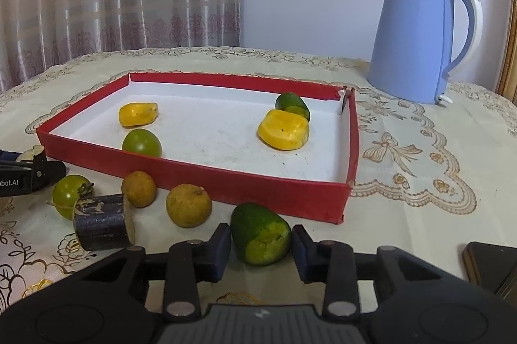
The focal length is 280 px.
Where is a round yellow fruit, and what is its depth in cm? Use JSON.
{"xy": [188, 205], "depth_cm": 16.8}
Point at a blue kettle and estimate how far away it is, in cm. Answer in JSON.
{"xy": [412, 53], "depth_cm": 38.0}
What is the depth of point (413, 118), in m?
0.347
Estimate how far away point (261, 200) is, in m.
0.184
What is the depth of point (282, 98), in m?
0.288
